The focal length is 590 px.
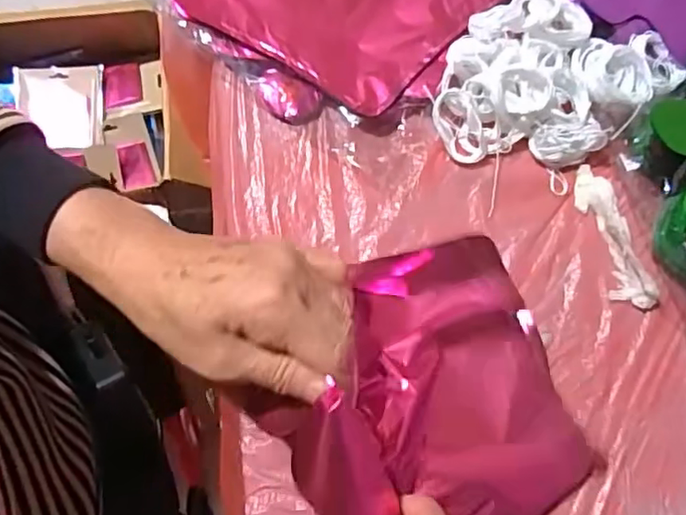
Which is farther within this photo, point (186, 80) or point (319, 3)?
point (186, 80)

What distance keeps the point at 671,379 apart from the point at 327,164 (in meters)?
0.27

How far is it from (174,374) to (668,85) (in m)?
0.46

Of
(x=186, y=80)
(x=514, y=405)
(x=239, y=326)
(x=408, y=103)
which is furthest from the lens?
(x=186, y=80)

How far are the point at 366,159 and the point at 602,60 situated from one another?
17.9 centimetres

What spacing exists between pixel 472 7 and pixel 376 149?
0.418 feet

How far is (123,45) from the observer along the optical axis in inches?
35.68

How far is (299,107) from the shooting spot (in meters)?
0.41

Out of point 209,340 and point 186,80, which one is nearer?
point 209,340

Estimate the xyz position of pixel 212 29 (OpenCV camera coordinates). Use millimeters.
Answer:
(-90, -158, 400)

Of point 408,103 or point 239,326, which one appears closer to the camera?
point 239,326

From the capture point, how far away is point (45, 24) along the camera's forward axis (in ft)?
2.74

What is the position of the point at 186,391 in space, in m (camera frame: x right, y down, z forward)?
(-0.140, 0.117, 0.545)

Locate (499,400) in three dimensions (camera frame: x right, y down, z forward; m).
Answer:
(0.097, 0.087, 0.375)

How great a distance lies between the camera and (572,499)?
381 mm

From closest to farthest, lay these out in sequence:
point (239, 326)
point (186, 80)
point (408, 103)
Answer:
1. point (239, 326)
2. point (408, 103)
3. point (186, 80)

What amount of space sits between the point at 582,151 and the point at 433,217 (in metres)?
0.12

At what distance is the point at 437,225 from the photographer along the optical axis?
40.8 centimetres

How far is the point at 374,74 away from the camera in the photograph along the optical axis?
414mm

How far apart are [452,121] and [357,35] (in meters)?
0.09

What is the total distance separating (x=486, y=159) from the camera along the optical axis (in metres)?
0.42

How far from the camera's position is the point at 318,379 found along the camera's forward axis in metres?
0.30

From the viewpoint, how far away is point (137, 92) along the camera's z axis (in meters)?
0.92
